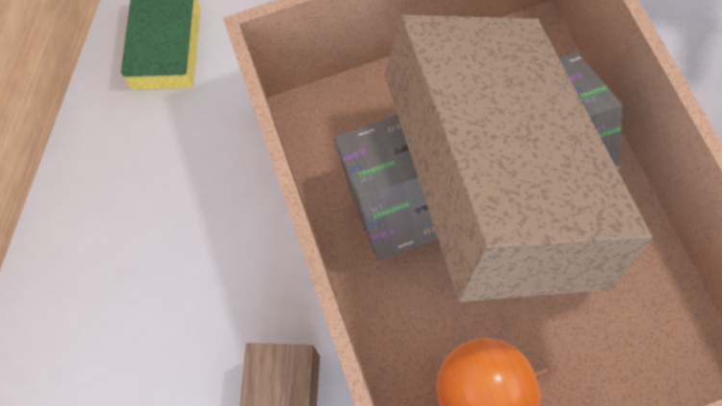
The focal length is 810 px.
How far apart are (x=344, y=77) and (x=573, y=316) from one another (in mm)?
292

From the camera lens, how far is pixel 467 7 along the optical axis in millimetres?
716

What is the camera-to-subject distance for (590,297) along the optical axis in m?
0.65

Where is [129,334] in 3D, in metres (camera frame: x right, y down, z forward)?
(-0.190, 0.108, 0.669)

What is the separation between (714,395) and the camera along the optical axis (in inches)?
24.09

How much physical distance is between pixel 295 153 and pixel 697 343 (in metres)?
0.36

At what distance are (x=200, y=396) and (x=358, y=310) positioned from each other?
14.2 cm

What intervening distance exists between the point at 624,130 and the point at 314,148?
0.881 feet

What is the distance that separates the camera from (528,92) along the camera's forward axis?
56.0cm

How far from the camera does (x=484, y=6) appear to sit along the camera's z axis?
0.72m

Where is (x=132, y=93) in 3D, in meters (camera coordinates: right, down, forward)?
(-0.211, -0.101, 0.754)

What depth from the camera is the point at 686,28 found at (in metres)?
0.73

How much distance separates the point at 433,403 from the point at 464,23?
290 millimetres

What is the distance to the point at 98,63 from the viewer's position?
30.29 inches

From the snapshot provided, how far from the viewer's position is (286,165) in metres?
0.58

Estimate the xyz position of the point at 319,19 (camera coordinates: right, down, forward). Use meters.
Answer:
(-0.034, -0.148, 0.660)

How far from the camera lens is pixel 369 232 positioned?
0.62 metres
